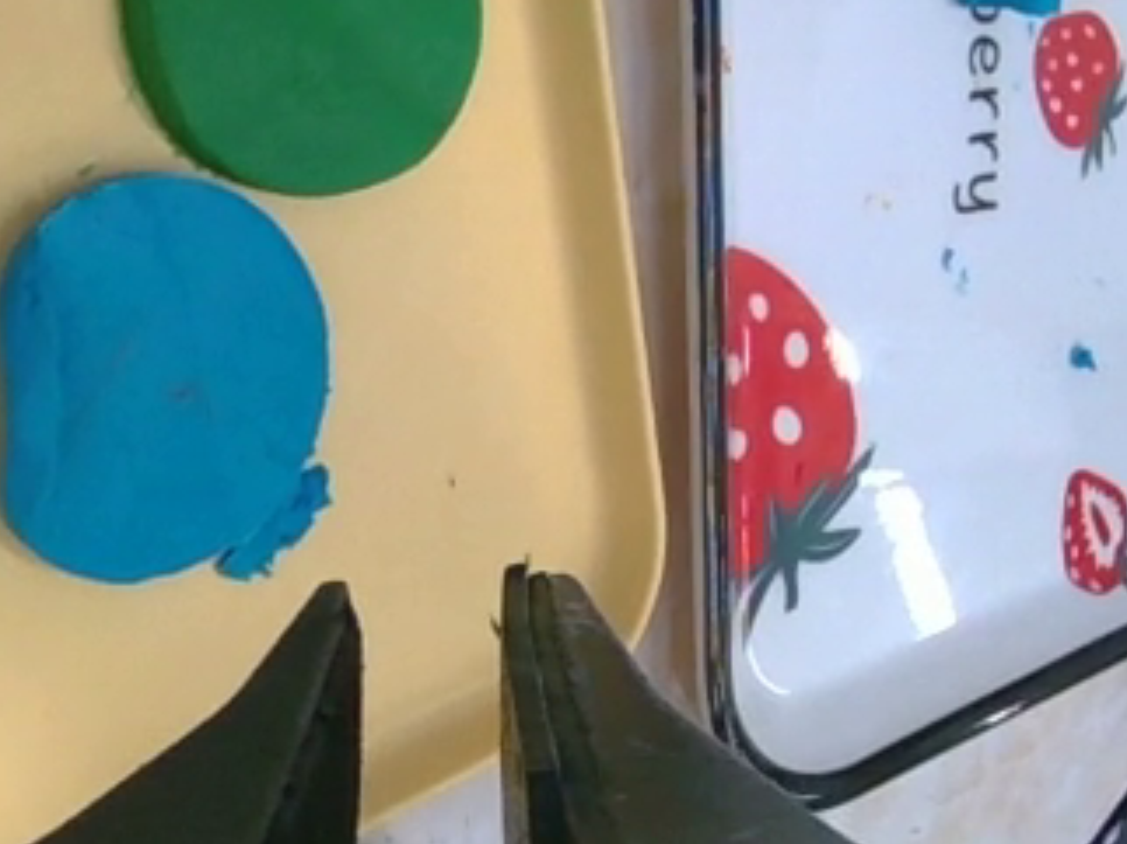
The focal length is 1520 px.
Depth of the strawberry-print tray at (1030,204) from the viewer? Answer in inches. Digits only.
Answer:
14.4
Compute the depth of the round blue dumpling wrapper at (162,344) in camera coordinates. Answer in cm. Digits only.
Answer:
23.5
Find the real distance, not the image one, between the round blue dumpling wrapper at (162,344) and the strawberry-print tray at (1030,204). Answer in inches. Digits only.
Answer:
9.1
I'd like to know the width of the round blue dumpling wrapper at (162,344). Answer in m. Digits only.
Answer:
0.054
